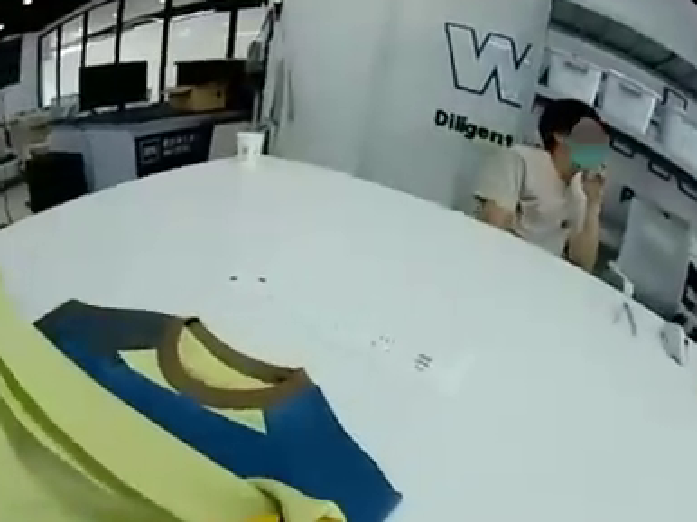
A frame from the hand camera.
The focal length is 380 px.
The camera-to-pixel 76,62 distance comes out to 3.9 m.
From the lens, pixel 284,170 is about 1.0 m away.
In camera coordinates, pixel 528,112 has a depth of 1.6 m.
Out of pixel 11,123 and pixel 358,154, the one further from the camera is pixel 11,123.
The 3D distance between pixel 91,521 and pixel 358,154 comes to 2.6 m.
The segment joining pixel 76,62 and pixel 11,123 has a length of 1.4 m.
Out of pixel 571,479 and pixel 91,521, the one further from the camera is pixel 571,479.
